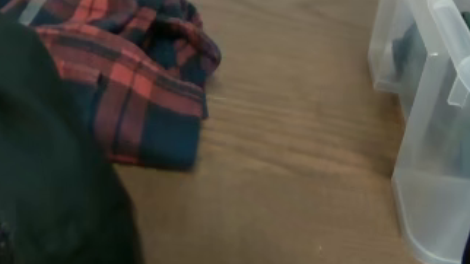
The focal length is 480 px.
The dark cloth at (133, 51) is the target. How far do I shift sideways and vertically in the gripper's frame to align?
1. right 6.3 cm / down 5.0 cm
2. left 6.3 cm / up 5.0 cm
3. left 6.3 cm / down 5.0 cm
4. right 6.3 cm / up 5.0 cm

3.

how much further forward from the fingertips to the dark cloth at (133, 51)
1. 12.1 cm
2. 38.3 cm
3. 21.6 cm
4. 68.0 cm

3.

